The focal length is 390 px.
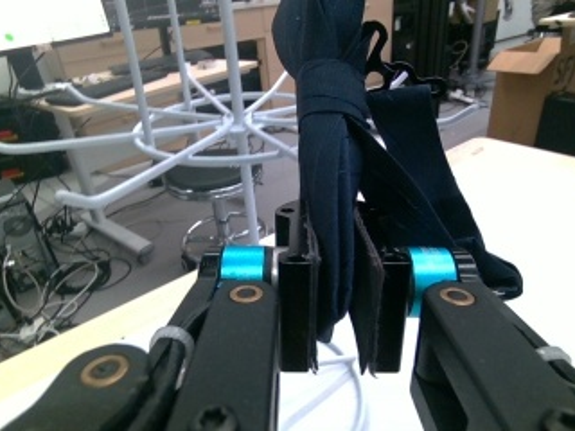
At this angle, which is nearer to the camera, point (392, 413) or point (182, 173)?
point (392, 413)

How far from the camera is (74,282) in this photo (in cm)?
150.4

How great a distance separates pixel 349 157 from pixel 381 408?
0.246m

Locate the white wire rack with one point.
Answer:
(207, 115)

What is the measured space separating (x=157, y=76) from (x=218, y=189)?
1.992 ft

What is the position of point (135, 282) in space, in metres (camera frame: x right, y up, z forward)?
(-0.579, -0.257, 1.490)

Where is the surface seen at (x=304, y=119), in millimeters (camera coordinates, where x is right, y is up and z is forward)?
(4, 21, 86)

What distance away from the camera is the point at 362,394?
10.99 inches

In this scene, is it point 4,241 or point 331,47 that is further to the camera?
point 4,241

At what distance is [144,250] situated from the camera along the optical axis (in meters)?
1.586

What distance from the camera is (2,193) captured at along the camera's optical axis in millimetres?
1424

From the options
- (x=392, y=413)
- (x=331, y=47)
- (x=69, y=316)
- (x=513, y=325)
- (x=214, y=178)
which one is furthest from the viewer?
(x=69, y=316)

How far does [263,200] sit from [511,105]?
140.5 cm

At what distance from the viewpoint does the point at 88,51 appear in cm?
208.4

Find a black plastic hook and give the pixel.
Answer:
(378,56)

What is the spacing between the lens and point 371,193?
0.302ft

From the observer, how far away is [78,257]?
1.641m

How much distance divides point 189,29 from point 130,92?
123.7 cm

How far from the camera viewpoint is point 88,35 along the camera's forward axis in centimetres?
145.2
